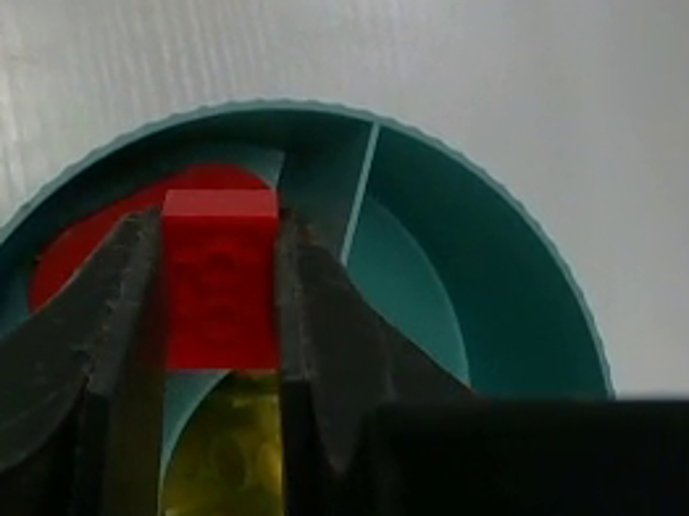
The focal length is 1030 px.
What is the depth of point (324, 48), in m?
0.312
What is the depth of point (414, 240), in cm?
28.4
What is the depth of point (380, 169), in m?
0.250
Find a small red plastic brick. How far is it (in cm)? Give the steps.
Pixel: (216, 232)
Edges: (220, 190), (220, 367)
Apparent size = 367 - 190 = 177 px
Real size: about 2.5 cm
Distance = focal length * real size / apparent size = 1030 * 2.5 / 177 = 14.5 cm
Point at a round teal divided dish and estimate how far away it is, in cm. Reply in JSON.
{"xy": [445, 254], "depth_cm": 27.0}
